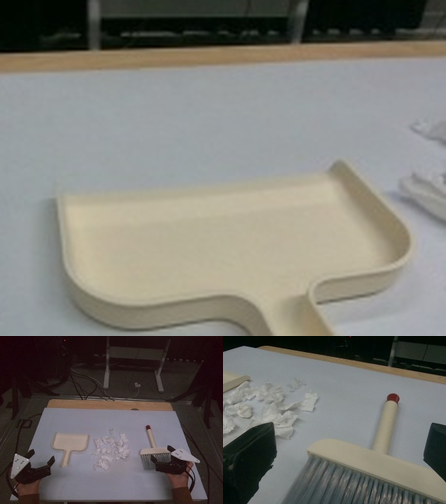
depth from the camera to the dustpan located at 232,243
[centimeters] 27.3
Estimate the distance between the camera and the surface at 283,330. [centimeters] 22.9
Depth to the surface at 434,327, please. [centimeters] 24.3
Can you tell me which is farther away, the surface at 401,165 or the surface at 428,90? surface at 428,90
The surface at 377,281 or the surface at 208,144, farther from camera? surface at 208,144
